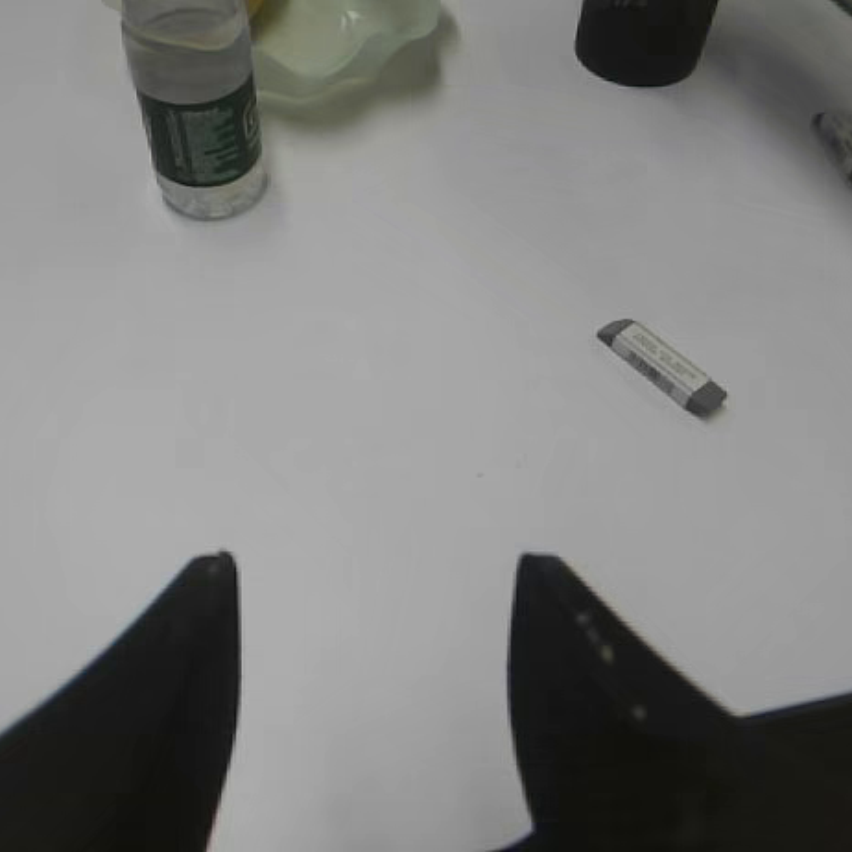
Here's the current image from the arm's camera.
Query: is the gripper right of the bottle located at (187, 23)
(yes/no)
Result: yes
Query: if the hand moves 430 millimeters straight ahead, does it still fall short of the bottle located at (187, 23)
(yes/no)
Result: no
